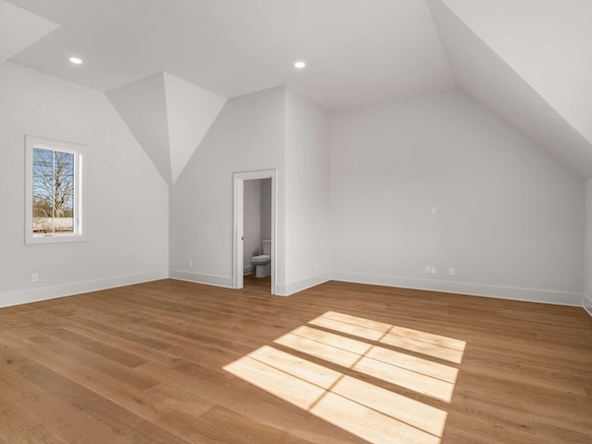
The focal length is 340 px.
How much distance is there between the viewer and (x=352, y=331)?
3637 millimetres

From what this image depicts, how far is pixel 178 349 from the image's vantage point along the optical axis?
3.13m

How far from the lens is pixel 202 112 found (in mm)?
5769

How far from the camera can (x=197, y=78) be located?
503 cm

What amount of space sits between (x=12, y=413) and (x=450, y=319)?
160 inches

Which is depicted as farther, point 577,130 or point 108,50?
point 108,50

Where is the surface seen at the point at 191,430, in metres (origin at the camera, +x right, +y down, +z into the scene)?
(-0.59, 1.18, 1.93)

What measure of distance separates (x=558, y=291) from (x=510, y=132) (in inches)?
92.1

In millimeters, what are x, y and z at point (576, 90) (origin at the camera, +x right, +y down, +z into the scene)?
(2443, -1142, 2966)

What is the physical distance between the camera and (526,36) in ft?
9.28

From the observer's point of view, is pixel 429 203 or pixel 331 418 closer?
pixel 331 418

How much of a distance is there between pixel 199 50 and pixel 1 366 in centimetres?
371

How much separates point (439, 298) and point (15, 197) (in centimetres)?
620

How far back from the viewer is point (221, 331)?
11.8 ft

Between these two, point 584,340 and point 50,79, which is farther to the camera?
point 50,79

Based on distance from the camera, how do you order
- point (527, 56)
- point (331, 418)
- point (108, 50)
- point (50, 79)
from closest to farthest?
1. point (331, 418)
2. point (527, 56)
3. point (108, 50)
4. point (50, 79)

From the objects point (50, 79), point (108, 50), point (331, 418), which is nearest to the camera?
point (331, 418)

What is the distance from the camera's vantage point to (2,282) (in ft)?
15.0

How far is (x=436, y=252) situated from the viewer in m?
5.58

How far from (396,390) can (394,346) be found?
844 mm

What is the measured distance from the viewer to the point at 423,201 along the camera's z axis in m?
5.70

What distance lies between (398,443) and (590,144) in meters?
3.42

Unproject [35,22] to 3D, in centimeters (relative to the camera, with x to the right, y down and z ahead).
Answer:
(-269, -205, 349)
